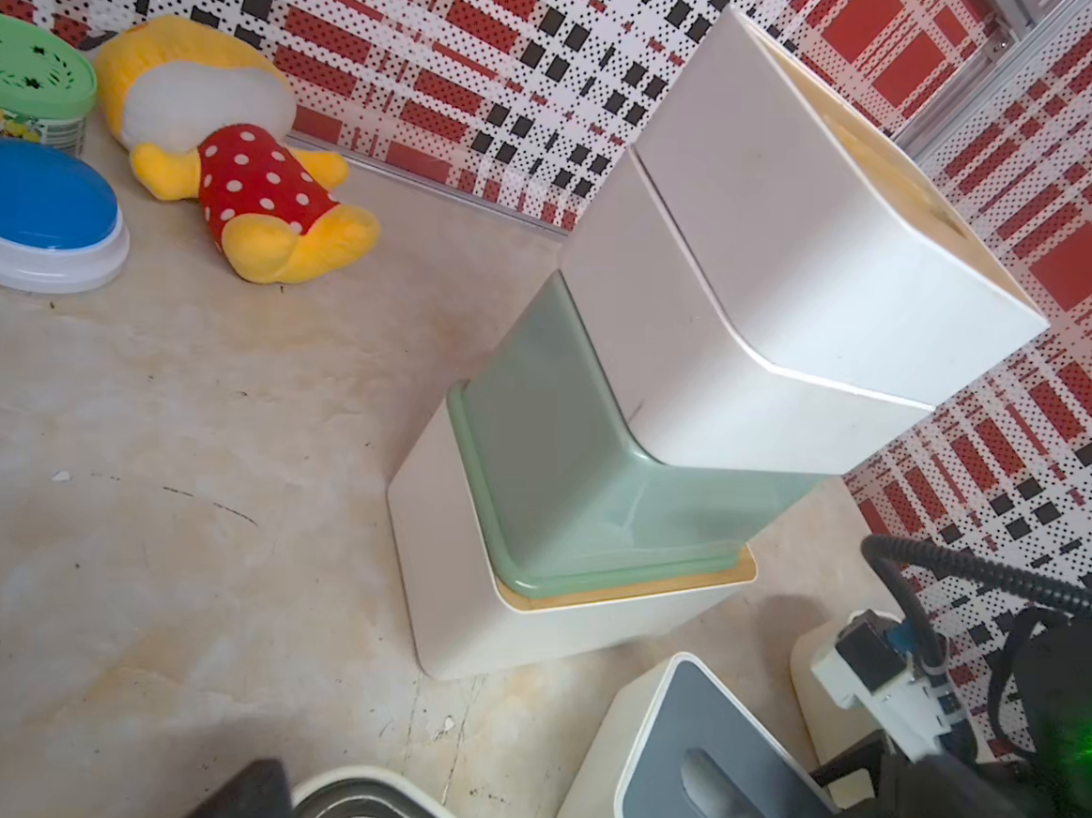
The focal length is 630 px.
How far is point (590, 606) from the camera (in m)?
0.332
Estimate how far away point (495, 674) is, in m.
0.383
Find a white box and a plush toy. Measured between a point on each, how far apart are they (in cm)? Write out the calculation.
White box: at (859, 283), depth ≈ 20.5 cm
Plush toy: at (202, 107), depth ≈ 40.4 cm
Gap across the image ≈ 36.9 cm
Depth gap = 40.4 - 20.5 = 19.9 cm
Total distance = sqrt(gap across the image^2 + depth gap^2) = sqrt(36.9^2 + 19.9^2) = 41.9 cm
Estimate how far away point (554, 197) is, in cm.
77.2
